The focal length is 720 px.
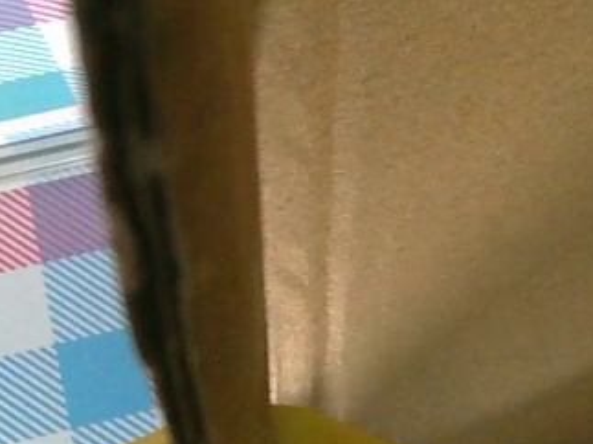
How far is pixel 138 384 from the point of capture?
74.8cm

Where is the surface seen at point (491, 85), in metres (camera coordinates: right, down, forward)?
(0.028, -0.020, 0.105)

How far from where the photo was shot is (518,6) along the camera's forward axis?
0.098 meters

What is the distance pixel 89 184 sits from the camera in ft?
2.558

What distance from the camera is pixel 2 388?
73.1cm

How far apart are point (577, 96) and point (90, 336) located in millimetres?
701

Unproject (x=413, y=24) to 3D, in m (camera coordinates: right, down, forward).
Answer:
(0.015, -0.025, 0.090)

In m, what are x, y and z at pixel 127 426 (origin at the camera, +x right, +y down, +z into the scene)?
(-0.173, 0.208, 0.738)

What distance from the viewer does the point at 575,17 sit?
104 mm

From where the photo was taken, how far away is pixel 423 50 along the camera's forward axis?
0.094m

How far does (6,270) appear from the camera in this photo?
753 millimetres

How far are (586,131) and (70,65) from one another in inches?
21.98

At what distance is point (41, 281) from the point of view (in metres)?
0.755

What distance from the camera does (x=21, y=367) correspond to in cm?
73.6
